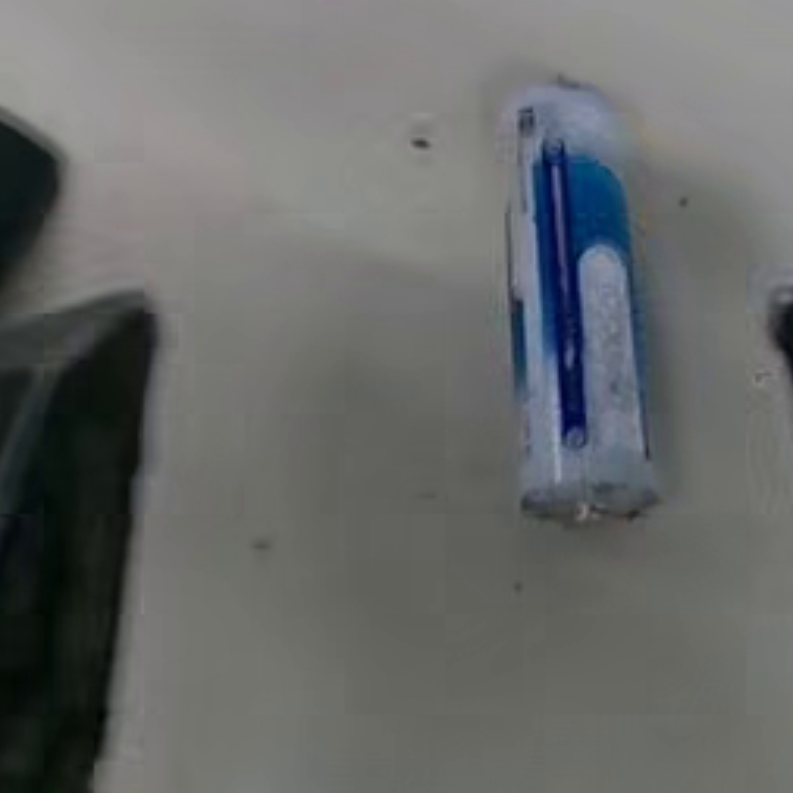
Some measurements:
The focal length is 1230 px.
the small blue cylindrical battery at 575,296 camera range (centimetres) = 12
